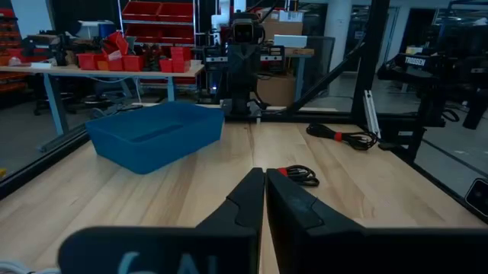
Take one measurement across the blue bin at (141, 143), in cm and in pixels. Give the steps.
Real size ≈ 28.2 cm
Opposite edges: (97, 152), (223, 121)
Size in the image = sqrt((223 - 97)^2 + (152 - 121)^2) = 130 px
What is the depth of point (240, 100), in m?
0.74
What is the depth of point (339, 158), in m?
0.55
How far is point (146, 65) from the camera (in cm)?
225.3
